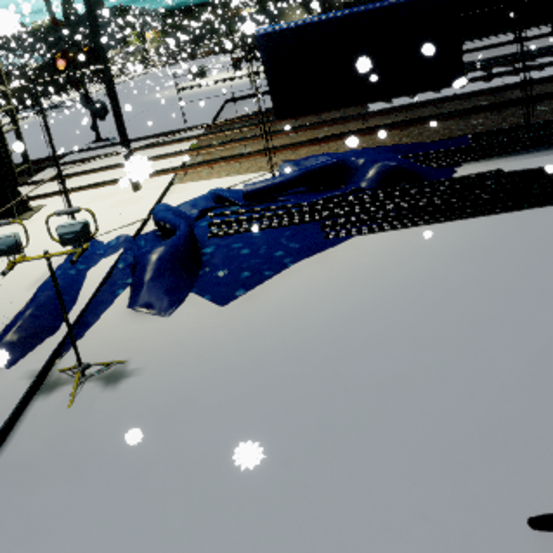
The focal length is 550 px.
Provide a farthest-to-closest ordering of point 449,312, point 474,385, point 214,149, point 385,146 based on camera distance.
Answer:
point 214,149 → point 385,146 → point 449,312 → point 474,385

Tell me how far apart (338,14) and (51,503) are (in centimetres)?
964

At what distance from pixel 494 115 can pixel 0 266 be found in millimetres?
10995

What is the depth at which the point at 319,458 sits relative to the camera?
4581 millimetres

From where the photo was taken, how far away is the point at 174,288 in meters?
7.42

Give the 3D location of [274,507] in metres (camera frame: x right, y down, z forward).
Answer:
(-0.04, 1.54, 4.27)

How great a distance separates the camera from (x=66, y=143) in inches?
1002

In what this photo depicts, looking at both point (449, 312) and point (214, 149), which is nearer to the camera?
point (449, 312)

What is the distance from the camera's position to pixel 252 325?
6.55 m

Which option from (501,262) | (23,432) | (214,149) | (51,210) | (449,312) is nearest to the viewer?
(23,432)

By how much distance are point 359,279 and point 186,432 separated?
298cm

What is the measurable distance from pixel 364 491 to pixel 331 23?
9.04 meters

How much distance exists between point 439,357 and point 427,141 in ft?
26.3

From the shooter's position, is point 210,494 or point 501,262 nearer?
point 210,494

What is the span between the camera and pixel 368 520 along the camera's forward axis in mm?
4060

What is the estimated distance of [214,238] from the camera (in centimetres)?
905

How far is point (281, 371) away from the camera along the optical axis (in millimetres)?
5650

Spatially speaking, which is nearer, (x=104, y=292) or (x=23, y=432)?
(x=23, y=432)

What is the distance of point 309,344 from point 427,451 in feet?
5.87

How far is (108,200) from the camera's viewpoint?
12.5 meters

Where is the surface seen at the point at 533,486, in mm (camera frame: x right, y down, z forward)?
(1616, 1279, 4109)

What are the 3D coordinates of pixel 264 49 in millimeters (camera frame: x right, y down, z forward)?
(-241, -4659, 10725)

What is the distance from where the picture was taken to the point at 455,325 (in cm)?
588
